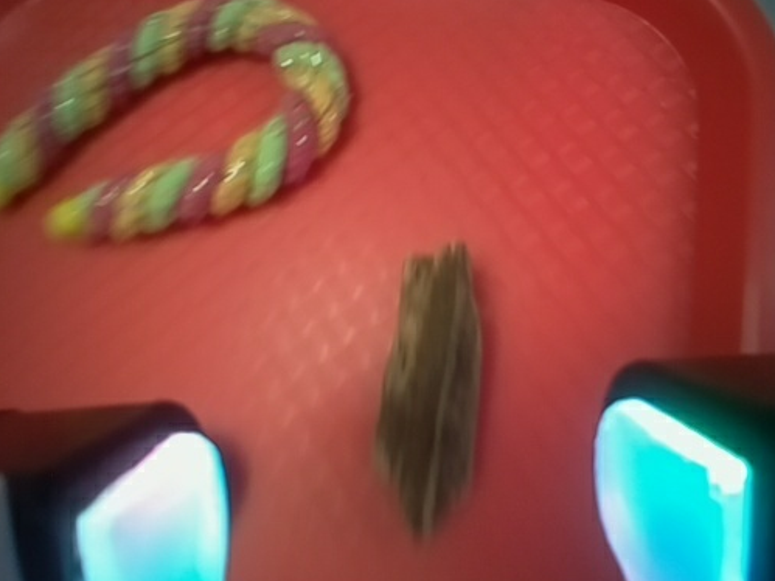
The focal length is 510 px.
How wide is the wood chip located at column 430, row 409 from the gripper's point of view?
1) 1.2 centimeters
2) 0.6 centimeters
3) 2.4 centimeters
3) 2.4 centimeters
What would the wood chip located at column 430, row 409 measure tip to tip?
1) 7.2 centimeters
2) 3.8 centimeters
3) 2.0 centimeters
1) 7.2 centimeters
